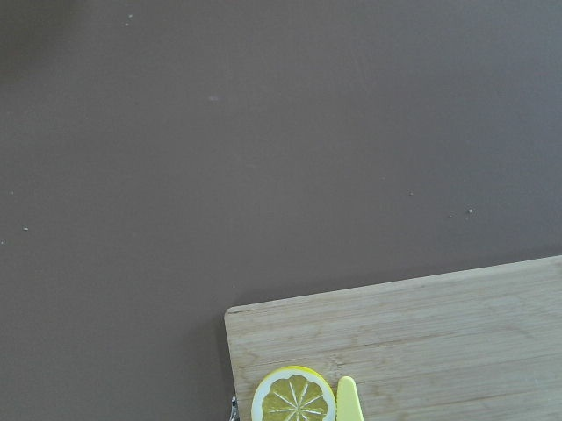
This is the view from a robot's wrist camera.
**Question:** How far back from the lens is point <162, 191>? (Unit: centimeters) Just the number.
**Answer:** 31.1

**Question:** How far back from the lens is point <524, 58>? (Unit: centimeters) Just the number.
**Answer:** 30.7

**Question:** How far back from the lens is point <226, 257>? (Unit: centimeters) Just the number.
**Answer:** 30.8

**Question:** How far back from the lens is point <524, 251>? (Unit: centimeters) Just the number.
**Answer:** 30.2

**Question:** How far back from the lens is point <377, 94>? (Unit: centimeters) Just the number.
**Answer:** 30.9

**Question:** How far back from the lens is point <4, 80>? (Unit: centimeters) Just the number.
**Answer:** 31.8

